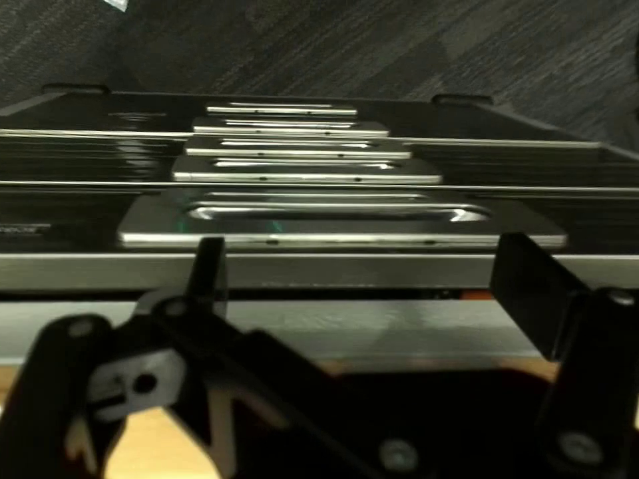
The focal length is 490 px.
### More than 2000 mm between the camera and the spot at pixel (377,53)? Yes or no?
No

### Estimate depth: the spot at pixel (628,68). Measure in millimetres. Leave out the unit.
1079

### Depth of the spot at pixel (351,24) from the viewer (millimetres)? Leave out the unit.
991

